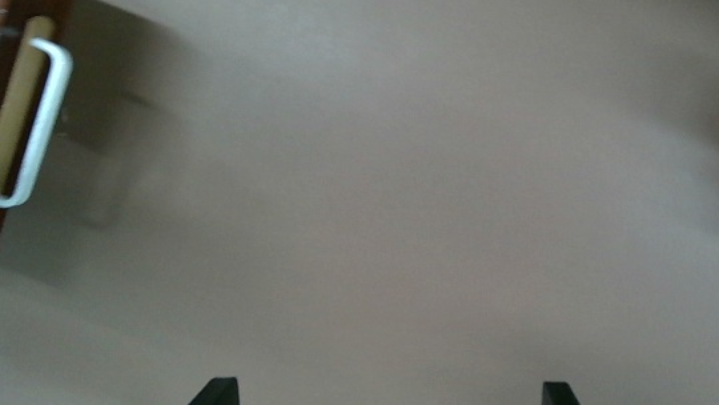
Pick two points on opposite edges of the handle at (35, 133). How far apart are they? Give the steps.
Actual size ≈ 15.5 cm
Edge pixels: (23, 201), (52, 43)
Apparent size = √((52 − 23)² + (201 − 43)²) = 161 px
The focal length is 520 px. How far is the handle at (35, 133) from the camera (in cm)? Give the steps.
Distance = focal length × actual size ÷ apparent size = 520 × 15.5 ÷ 161 = 50.1 cm
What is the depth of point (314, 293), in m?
0.667
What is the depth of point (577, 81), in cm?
62.8
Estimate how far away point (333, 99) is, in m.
0.638
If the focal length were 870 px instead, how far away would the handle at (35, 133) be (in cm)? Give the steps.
Distance = focal length × actual size ÷ apparent size = 870 × 15.5 ÷ 161 = 83.8 cm
